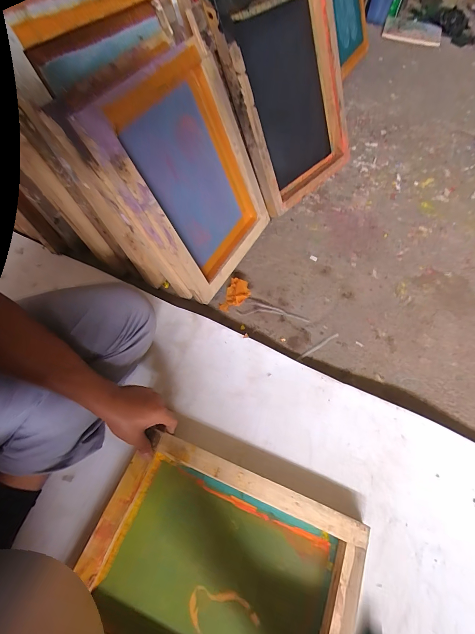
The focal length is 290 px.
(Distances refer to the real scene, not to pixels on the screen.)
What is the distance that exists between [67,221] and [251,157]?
0.443m

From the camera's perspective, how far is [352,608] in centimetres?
43.4

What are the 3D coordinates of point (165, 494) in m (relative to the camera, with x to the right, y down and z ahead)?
(-0.129, 0.316, 0.523)

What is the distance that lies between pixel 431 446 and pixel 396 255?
0.472 metres

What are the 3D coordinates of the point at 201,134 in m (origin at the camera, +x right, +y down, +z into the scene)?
(-0.077, -0.393, 0.629)

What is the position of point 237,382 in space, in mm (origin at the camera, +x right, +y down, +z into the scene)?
(-1, 139, 620)

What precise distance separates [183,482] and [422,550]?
425mm

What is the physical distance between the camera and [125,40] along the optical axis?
50.7 centimetres

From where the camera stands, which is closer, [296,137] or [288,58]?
[288,58]

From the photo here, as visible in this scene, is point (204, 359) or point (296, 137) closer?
point (204, 359)

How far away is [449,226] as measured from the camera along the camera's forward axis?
825 millimetres

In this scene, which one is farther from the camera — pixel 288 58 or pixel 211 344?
pixel 288 58

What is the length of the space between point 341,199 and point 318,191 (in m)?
0.074

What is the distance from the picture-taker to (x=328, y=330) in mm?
686

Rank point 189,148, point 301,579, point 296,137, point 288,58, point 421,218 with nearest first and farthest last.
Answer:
point 301,579 → point 189,148 → point 288,58 → point 421,218 → point 296,137

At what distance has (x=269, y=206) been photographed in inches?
30.97

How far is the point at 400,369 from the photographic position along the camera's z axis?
0.654 meters

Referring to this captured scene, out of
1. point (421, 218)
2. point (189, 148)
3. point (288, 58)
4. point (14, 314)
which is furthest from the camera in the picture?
point (421, 218)

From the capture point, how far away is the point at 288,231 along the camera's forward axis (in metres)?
0.814

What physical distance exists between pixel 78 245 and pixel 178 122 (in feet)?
1.171

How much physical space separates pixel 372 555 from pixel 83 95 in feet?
2.851

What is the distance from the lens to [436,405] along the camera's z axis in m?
0.618

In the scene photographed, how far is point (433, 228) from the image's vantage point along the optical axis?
2.691 ft
